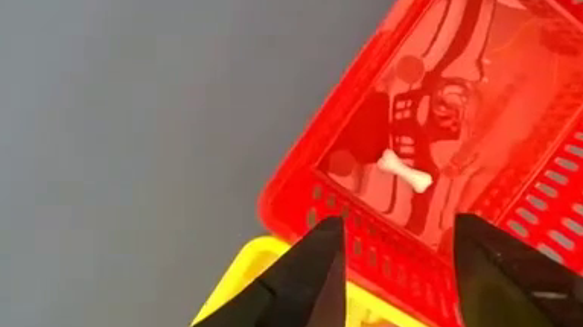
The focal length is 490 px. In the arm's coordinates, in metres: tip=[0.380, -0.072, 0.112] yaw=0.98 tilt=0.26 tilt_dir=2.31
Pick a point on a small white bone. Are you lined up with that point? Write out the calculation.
Small white bone: pixel (404, 171)
Going straight down, the gripper lands at: (357, 177)
Gap right in the picture ≈ 0.021 m
Gap up in the picture ≈ 0.003 m
Picture right, in the arm's axes = (cos(yaw), sin(yaw)) = (cos(0.98), sin(0.98)) = (0.557, 0.830)
Picture up, in the arm's axes = (-sin(yaw), cos(yaw)) = (-0.830, 0.557)
Move = gap right * picture right + gap up * picture up = 0.021 * (0.557, 0.830) + 0.003 * (-0.830, 0.557) = (0.009, 0.019) m
Target = tip + move = (0.380, -0.072) + (0.009, 0.019) = (0.389, -0.053) m
Distance to move = sqrt(0.009^2 + 0.019^2) = 0.021 m
Lined up (within 0.02 m)? 0.021 >= 0.02, so no
